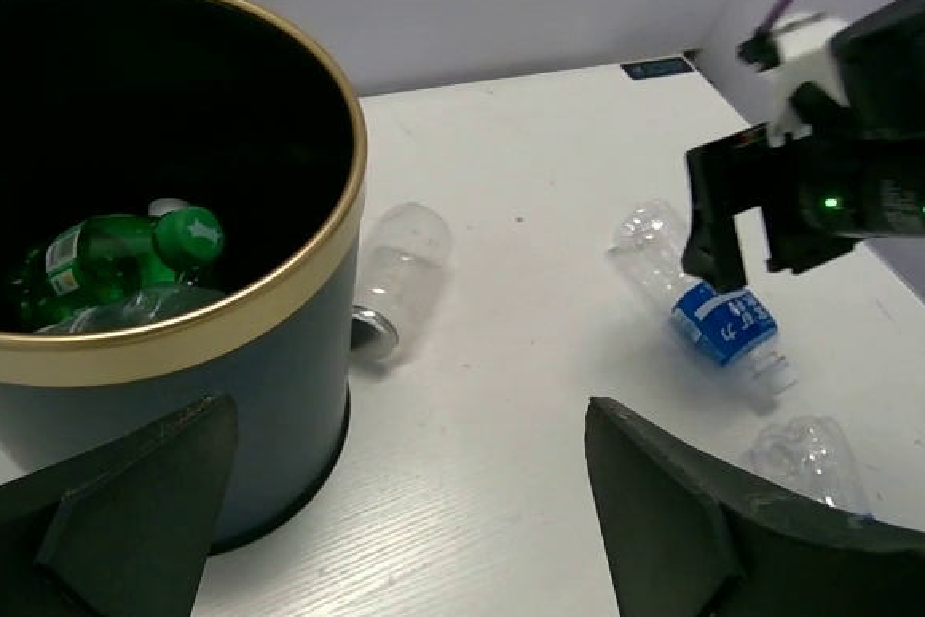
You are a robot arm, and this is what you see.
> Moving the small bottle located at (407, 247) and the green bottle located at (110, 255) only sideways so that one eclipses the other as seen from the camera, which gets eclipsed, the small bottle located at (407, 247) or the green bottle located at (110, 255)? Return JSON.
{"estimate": "the small bottle"}
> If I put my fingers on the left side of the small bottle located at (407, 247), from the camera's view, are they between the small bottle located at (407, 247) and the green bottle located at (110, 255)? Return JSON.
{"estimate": "yes"}
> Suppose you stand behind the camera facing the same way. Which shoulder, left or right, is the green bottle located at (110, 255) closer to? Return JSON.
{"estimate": "left"}
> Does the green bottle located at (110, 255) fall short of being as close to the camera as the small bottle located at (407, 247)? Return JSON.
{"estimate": "no"}
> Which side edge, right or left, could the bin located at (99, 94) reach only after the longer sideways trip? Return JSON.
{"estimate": "right"}
